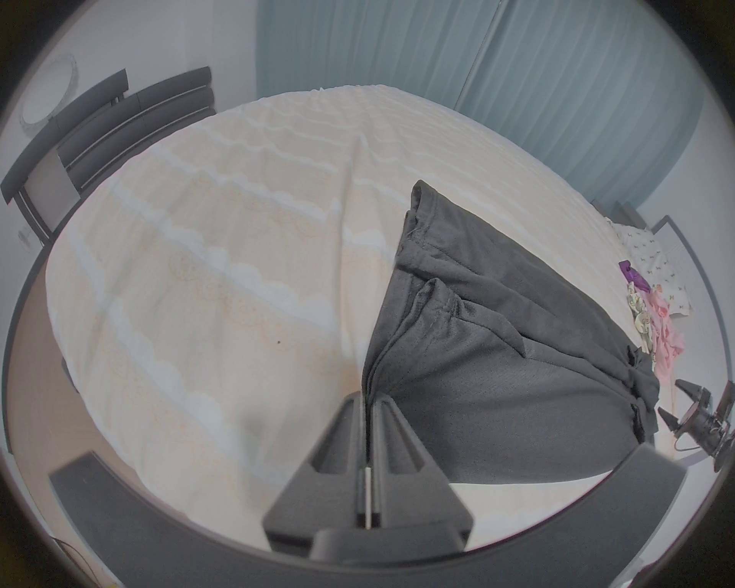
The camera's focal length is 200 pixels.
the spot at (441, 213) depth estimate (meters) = 0.168
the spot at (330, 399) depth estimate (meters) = 0.093
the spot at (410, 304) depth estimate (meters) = 0.126
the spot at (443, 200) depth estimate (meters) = 0.176
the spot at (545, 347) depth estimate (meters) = 0.133
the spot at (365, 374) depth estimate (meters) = 0.102
